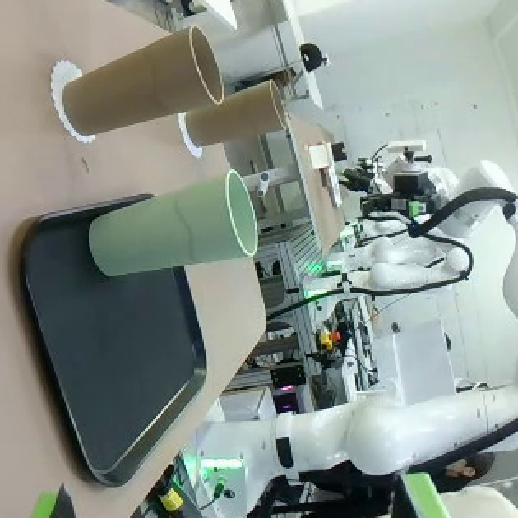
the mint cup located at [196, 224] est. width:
7.0 centimetres
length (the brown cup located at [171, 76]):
16.9 centimetres
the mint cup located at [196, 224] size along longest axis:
17.0 centimetres
